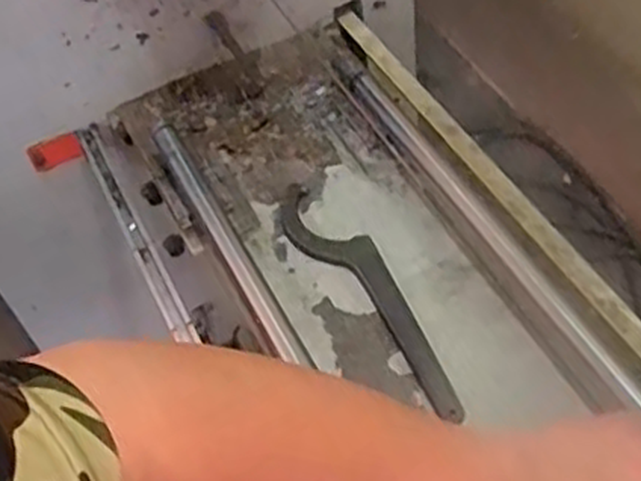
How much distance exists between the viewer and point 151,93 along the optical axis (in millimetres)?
1072

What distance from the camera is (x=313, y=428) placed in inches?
14.33

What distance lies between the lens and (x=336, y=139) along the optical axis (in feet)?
3.224

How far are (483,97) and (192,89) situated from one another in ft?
3.165

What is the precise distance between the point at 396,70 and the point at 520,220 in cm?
29.0

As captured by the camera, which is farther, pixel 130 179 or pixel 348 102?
pixel 130 179

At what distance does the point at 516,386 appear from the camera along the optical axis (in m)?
0.765

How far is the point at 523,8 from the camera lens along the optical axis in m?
1.748

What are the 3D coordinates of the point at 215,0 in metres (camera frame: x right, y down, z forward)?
(-0.124, -0.282, 1.009)

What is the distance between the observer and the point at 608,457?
1.434ft

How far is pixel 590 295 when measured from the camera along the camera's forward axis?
827 mm

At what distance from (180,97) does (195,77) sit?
0.040 m

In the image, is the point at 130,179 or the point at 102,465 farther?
the point at 130,179

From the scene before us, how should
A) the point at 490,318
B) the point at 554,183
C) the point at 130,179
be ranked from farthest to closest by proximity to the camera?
the point at 554,183
the point at 130,179
the point at 490,318

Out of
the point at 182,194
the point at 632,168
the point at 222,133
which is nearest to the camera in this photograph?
the point at 182,194

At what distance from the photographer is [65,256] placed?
3.834 feet

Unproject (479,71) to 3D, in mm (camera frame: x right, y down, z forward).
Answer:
(353, -373, 1884)

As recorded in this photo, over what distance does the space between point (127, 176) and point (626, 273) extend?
94.2 cm

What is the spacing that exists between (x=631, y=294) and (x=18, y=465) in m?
1.465

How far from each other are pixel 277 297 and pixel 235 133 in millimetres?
241

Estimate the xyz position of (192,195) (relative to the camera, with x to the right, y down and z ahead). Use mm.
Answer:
(-136, -47, 912)

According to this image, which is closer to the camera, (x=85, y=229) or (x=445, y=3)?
(x=85, y=229)

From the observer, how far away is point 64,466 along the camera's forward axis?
287mm
